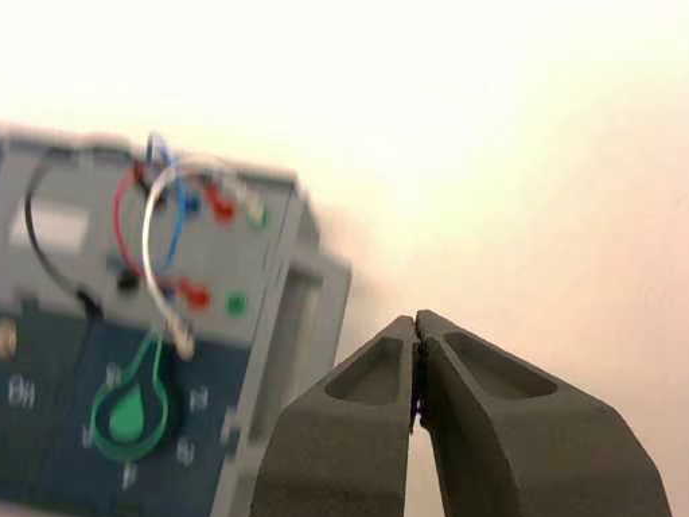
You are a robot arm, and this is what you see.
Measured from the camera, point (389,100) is 45.4 cm away.
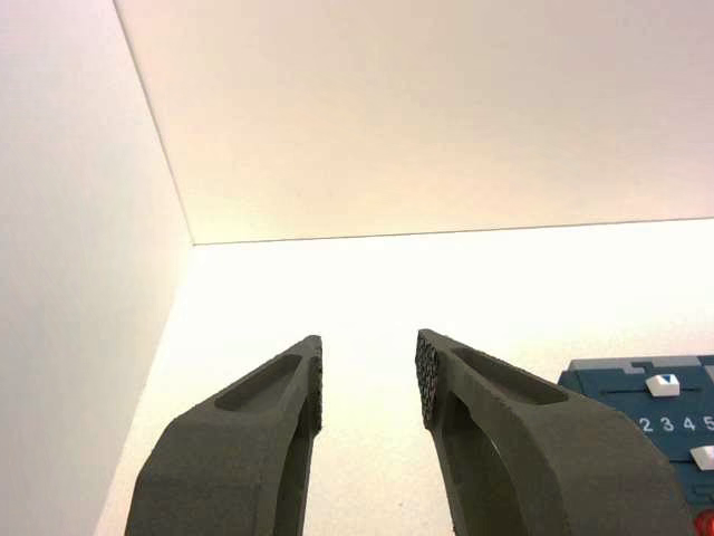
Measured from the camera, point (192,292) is 59.4 cm away.
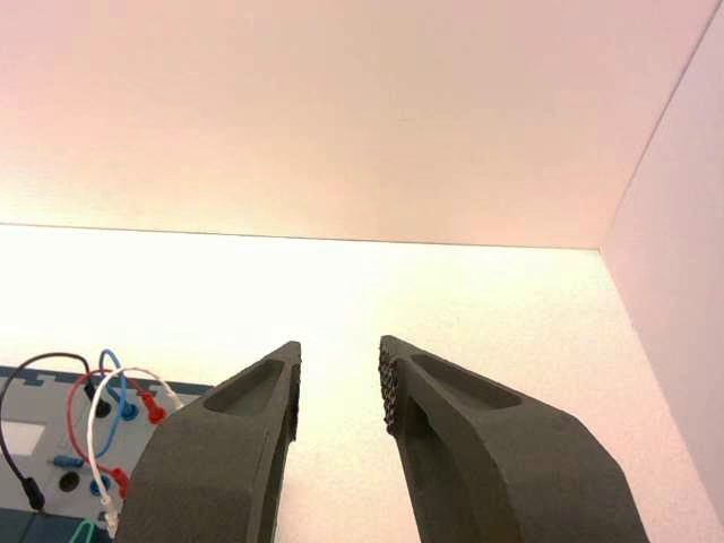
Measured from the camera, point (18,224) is 61.9 cm away.
